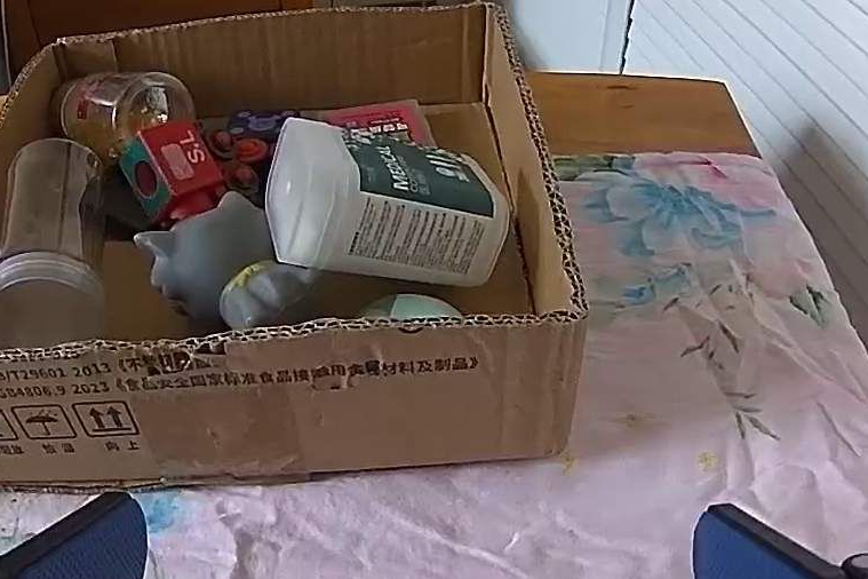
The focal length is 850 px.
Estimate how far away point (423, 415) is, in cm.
28.9
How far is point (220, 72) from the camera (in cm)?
45.3
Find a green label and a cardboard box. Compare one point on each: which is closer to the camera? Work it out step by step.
Green label: pixel (409, 172), depth ≈ 31.7 cm
Cardboard box: pixel (156, 404), depth ≈ 27.5 cm
Comparison: 27.5 < 31.7
Closer to the camera: cardboard box
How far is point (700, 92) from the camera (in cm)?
51.8
